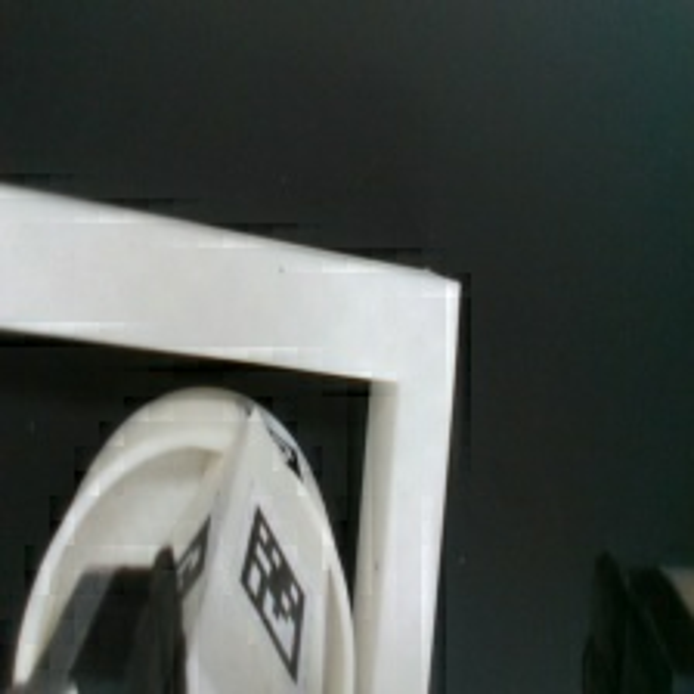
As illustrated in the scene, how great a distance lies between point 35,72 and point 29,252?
4.3 centimetres

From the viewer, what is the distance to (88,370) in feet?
0.536

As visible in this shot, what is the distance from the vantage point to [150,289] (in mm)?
138

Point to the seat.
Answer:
[187, 528]

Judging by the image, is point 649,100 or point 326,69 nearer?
point 326,69

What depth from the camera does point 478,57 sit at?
188 millimetres

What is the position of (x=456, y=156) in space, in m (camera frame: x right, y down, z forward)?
(0.041, -0.040, 0.190)

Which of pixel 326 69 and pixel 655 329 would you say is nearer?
pixel 326 69

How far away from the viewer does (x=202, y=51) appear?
164 mm

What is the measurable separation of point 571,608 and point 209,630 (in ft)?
0.604

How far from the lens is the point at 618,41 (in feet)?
0.664

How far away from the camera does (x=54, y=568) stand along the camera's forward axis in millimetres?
122

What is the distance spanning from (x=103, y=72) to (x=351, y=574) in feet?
0.435

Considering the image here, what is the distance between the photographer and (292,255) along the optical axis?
14.7 cm

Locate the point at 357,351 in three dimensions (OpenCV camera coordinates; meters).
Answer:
(0.002, 0.002, 0.155)

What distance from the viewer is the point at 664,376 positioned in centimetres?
22.4
